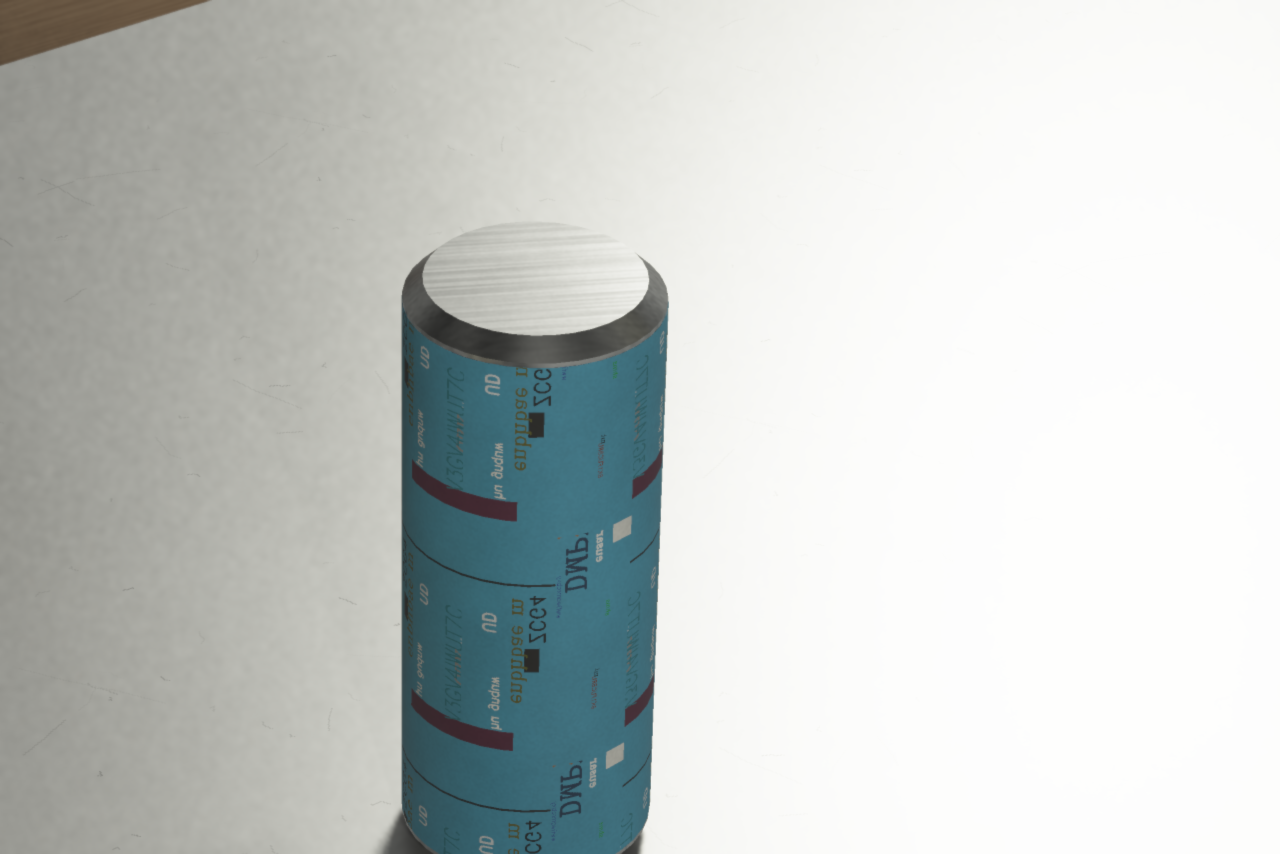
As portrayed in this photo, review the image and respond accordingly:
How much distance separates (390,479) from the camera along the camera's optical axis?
42.34 inches

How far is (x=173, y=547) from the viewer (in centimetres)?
104.8

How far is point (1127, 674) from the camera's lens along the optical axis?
39.98 inches

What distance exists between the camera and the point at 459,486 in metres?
0.892

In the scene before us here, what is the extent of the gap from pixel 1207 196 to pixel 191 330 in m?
0.278

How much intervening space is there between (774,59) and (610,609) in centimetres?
38.5

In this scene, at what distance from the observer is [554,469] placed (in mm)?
885

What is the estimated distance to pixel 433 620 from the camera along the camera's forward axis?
914 mm

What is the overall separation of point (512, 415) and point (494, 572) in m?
0.038

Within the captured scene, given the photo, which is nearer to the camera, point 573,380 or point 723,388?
point 573,380

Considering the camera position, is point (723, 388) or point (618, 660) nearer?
point (618, 660)

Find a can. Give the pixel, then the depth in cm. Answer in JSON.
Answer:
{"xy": [530, 540], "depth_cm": 89.4}

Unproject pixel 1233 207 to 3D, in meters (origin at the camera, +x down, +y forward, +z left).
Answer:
(-0.059, 1.201, -0.158)

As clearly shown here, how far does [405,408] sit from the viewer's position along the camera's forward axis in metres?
0.900

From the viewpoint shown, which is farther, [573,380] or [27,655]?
[27,655]

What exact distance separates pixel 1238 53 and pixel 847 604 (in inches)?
12.12

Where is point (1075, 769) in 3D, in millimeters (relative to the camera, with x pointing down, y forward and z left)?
(75, 984, -95)

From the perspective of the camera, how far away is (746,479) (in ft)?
3.543
